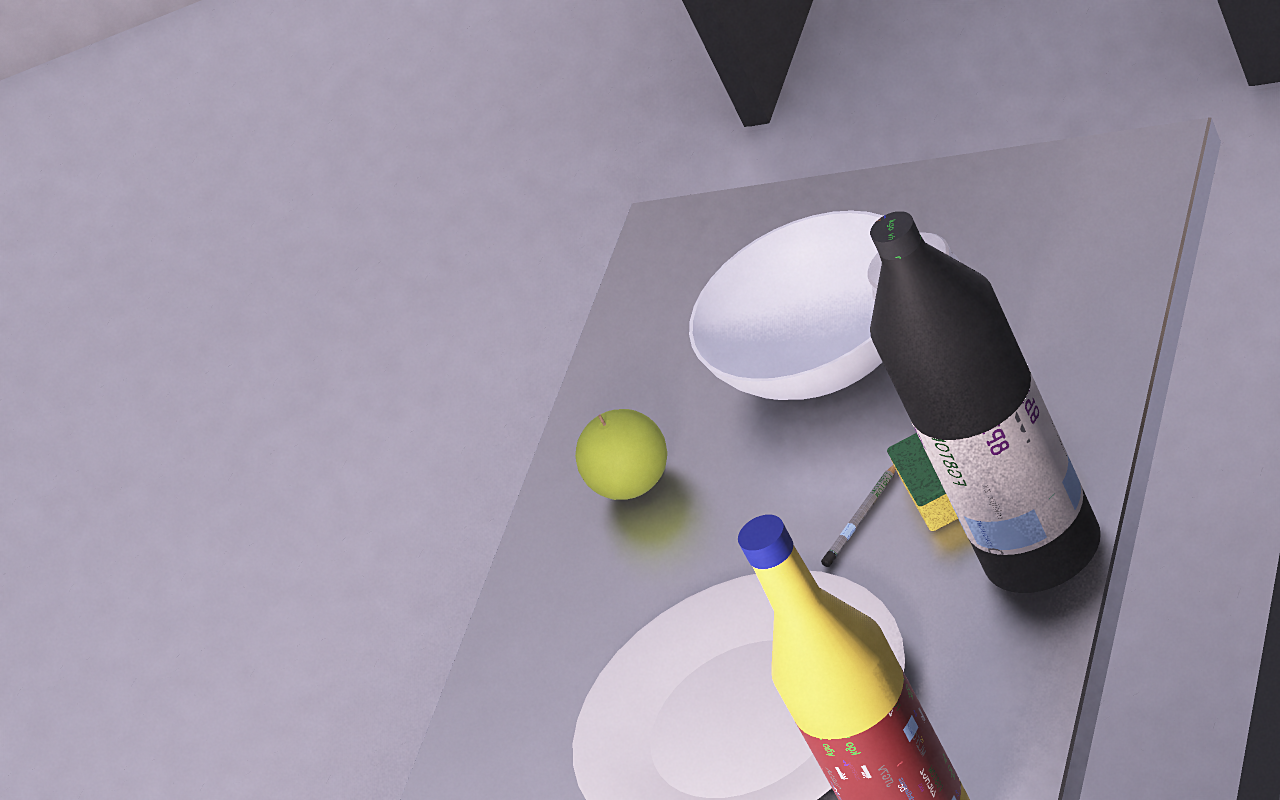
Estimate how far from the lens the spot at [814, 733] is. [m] 2.1 meters
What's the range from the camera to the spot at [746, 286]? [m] 2.7 meters
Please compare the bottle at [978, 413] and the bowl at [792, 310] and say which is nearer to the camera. The bottle
